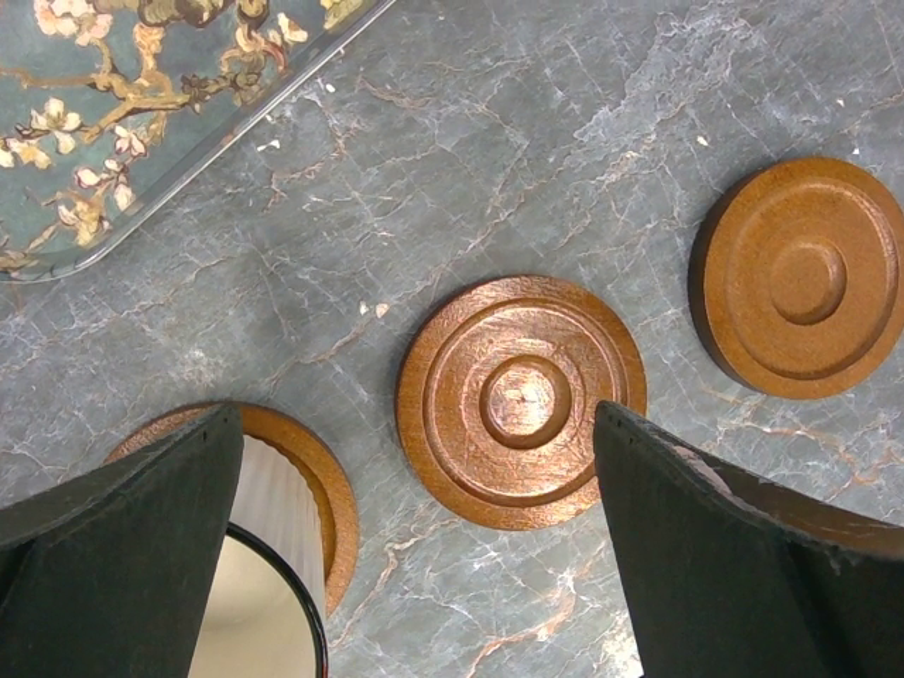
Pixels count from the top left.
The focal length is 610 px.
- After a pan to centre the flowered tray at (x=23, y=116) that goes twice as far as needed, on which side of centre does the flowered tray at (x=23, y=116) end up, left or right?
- right
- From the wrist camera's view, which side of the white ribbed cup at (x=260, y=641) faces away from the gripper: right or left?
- left
